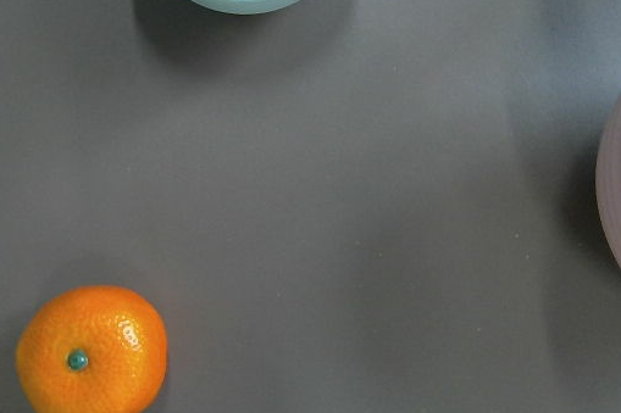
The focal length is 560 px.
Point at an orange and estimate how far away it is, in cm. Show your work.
Pixel: (90, 351)
Opposite edges: (16, 359), (166, 359)
Apparent size = 166 - 16 = 150 px
Actual size ≈ 7.1 cm
Distance = focal length * actual size / apparent size = 560 * 7.1 / 150 = 26.5 cm
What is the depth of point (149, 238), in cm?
32.6
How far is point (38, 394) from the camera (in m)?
0.262
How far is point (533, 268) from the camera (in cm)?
31.7
